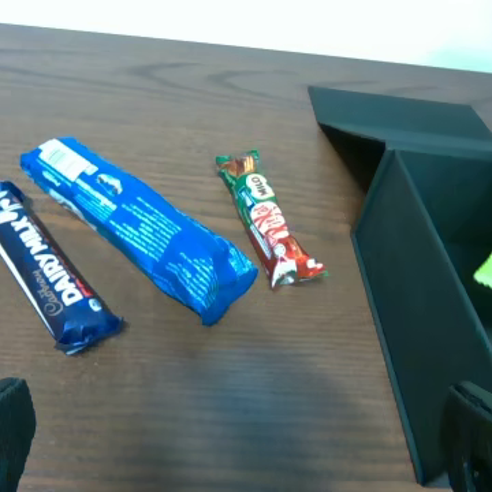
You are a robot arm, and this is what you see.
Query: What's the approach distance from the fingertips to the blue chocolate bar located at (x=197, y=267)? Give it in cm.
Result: 15.4 centimeters from the fingertips.
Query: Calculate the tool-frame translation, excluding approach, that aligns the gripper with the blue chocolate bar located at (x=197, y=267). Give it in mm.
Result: It's 20 millimeters to the left and 51 millimeters down in the gripper's frame.
